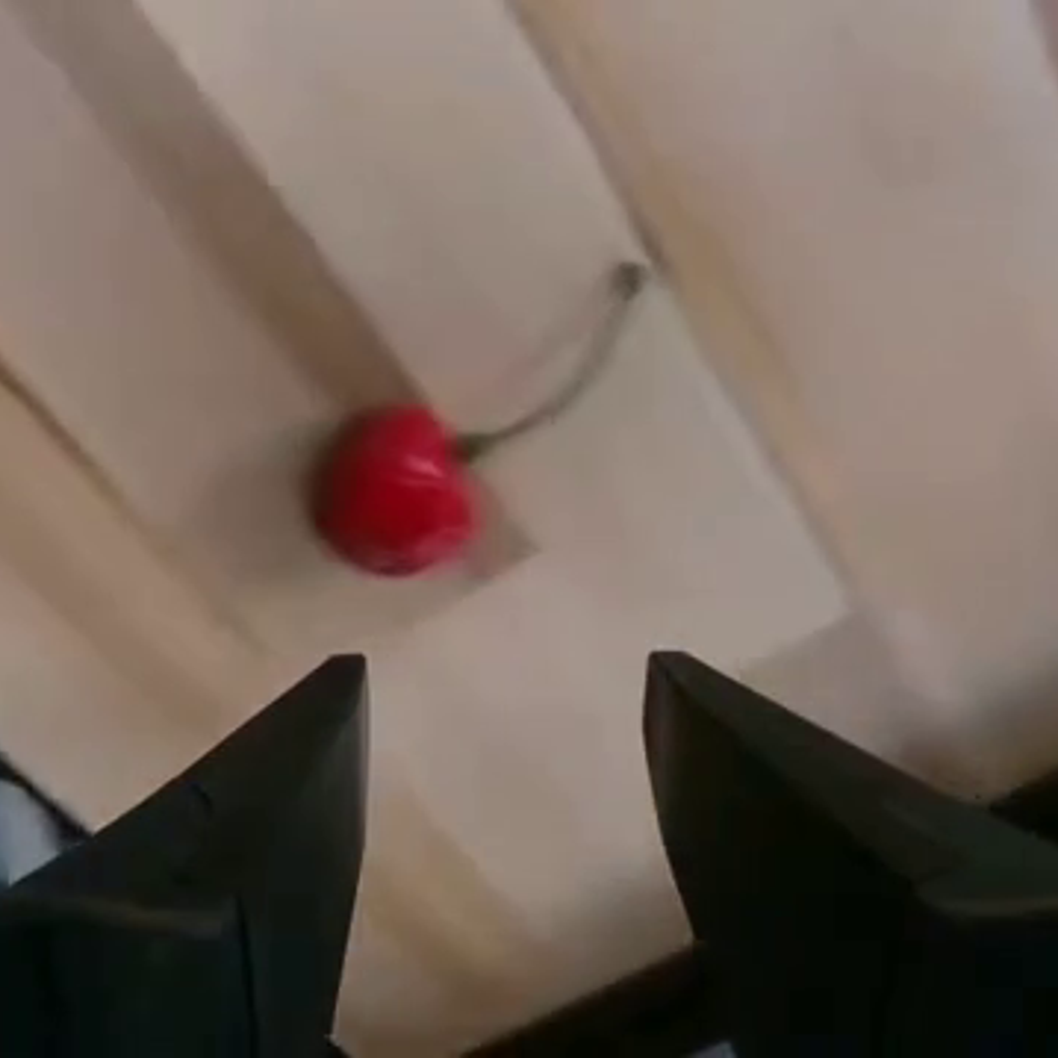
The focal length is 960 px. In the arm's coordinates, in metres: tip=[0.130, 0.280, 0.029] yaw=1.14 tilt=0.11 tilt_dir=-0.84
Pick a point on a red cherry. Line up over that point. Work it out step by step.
Red cherry: pixel (402, 487)
Where the gripper would land: (507, 540)
Gap right in the picture ≈ -0.014 m
Gap up in the picture ≈ 0.017 m
Picture right, in the arm's axes = (cos(yaw), sin(yaw)) = (cos(1.14), sin(1.14)) = (0.418, 0.909)
Picture up, in the arm's axes = (-sin(yaw), cos(yaw)) = (-0.909, 0.418)
Move = gap right * picture right + gap up * picture up = -0.014 * (0.418, 0.909) + 0.017 * (-0.909, 0.418) = (-0.021, -0.006) m
Target = tip + move = (0.130, 0.280) + (-0.021, -0.006) = (0.109, 0.274) m
Length of the move = sqrt((-0.021)^2 + (-0.006)^2) = 0.022 m
Lined up before moving (within 0.02 m)? 0.022 >= 0.02, so no
